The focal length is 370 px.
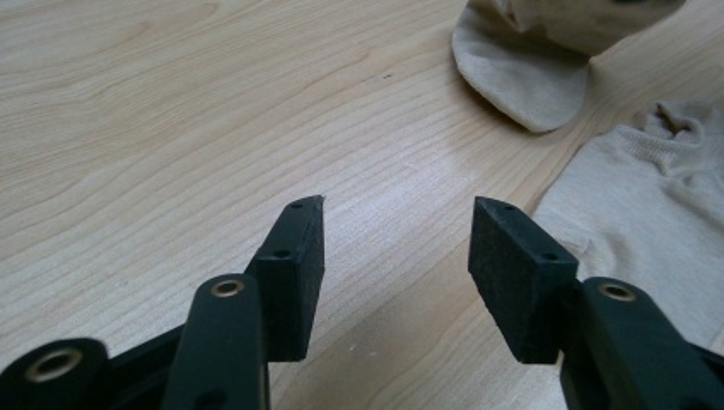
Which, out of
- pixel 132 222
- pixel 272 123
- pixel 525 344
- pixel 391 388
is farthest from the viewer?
pixel 272 123

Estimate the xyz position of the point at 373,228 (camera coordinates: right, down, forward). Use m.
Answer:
(0.005, 0.010, 0.156)

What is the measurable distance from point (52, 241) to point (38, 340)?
0.04 m

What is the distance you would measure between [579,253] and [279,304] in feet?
0.45

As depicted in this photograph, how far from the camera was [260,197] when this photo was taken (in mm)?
161

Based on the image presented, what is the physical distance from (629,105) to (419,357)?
0.19 meters

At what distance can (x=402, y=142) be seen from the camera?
183 mm

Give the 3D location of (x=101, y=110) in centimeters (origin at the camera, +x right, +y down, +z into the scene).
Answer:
(-12.8, -4.7, 18.0)

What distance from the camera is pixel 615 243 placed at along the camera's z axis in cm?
16.0

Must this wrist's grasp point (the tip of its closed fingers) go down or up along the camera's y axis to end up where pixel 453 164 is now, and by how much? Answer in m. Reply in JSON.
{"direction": "up", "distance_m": 0.027}

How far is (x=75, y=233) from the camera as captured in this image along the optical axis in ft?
0.48

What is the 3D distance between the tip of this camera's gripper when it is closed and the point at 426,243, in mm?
45

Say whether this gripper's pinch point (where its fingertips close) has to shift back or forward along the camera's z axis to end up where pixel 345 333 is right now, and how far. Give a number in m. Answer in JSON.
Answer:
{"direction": "forward", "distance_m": 0.019}

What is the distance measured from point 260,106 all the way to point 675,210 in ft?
0.66

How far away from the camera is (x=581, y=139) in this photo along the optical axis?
19.3cm

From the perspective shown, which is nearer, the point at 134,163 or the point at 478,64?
the point at 134,163

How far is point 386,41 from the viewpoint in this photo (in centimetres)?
22.6

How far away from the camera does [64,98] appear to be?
0.600 ft

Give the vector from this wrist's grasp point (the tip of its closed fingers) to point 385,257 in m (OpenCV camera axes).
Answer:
(0.000, 0.013, 0.036)

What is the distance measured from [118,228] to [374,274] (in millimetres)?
104

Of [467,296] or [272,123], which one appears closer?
[467,296]

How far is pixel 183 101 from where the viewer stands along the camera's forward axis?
0.615 feet

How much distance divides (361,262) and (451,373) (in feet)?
0.17

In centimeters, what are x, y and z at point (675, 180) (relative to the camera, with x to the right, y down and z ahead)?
(14.4, -1.2, 16.9)

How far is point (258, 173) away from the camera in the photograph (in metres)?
0.17

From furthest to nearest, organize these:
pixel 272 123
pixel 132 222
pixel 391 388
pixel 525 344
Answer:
pixel 272 123 → pixel 132 222 → pixel 391 388 → pixel 525 344

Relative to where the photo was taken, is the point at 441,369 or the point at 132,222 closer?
the point at 441,369
